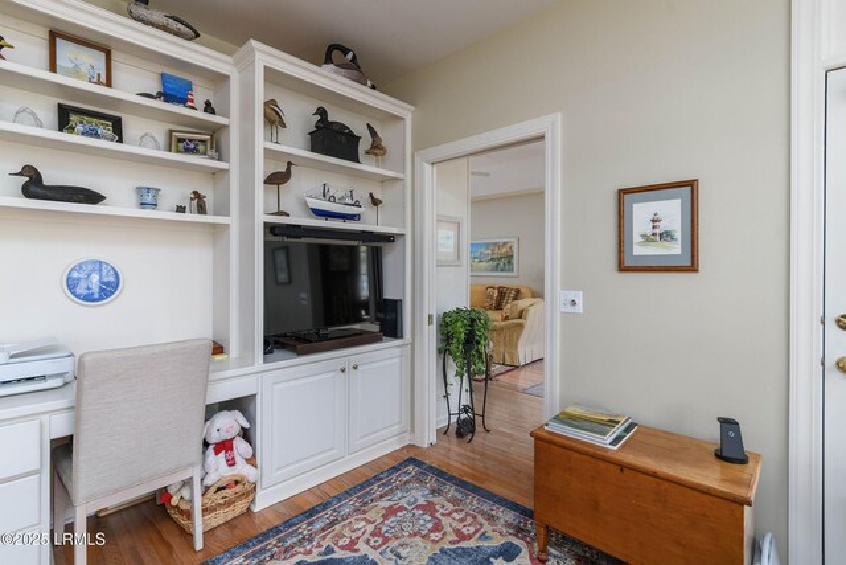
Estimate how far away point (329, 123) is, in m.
2.666
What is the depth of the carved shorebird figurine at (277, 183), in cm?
246.4
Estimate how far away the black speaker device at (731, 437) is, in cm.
154.4
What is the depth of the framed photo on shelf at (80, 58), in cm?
197.8
